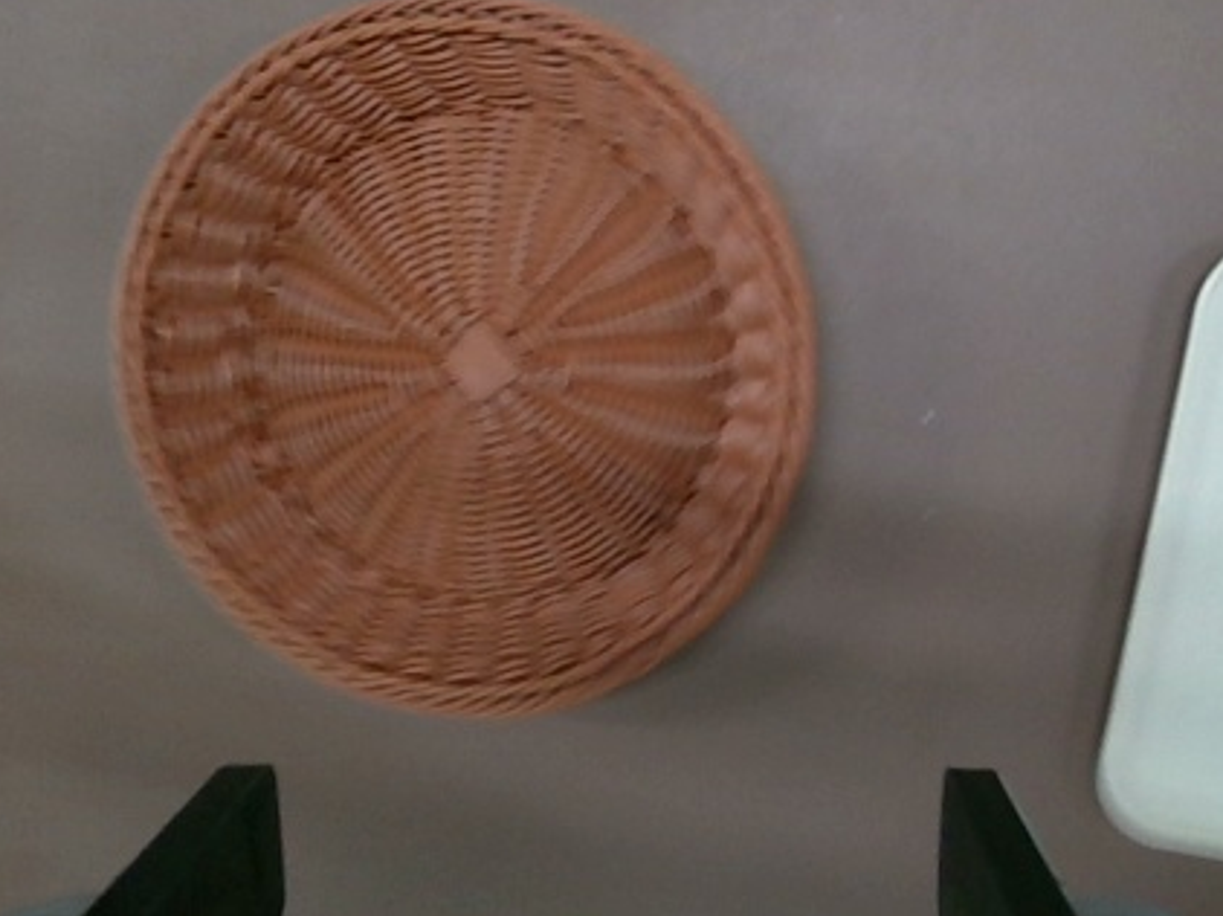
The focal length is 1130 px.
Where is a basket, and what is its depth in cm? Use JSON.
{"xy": [468, 305], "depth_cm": 49.1}
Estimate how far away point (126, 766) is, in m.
0.557
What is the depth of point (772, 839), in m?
0.523
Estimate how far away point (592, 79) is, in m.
0.449
